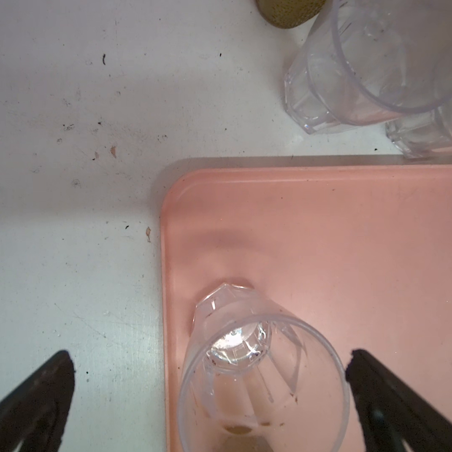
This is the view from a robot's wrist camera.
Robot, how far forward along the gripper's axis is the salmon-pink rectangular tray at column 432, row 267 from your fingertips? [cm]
13.3 centimeters
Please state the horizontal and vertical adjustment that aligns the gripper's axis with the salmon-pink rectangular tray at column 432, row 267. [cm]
right by 19.3 centimeters, down by 6.5 centimeters
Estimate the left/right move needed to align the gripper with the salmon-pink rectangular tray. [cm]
right by 19.3 centimeters
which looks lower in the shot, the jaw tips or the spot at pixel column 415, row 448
the spot at pixel column 415, row 448
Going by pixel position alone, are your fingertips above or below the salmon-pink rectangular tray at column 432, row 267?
below
